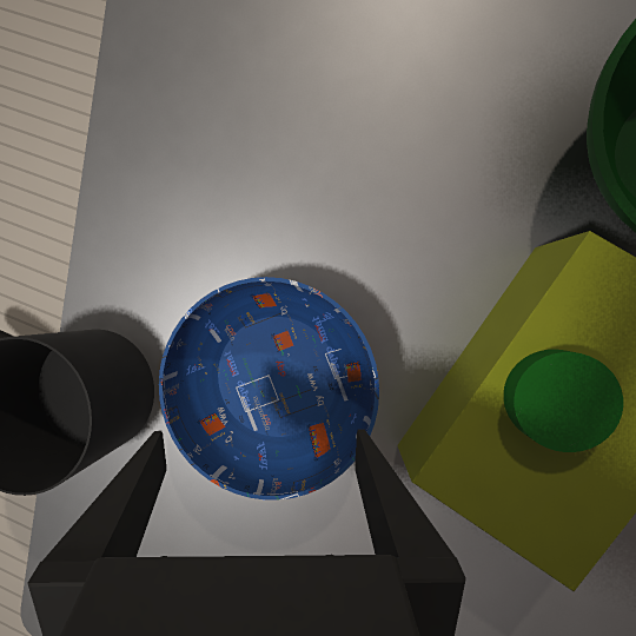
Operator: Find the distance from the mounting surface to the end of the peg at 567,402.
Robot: Approx. 1.1 centimeters.
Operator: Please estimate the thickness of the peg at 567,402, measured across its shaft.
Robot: Approx. 3.8 centimeters.
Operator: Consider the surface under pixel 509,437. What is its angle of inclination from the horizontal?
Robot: Approx. 0°.
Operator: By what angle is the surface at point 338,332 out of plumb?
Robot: Approx. 38°.
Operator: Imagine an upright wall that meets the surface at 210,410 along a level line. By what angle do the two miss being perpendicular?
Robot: Approx. 47°.
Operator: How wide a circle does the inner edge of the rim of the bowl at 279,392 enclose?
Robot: Approx. 9.7 centimeters.
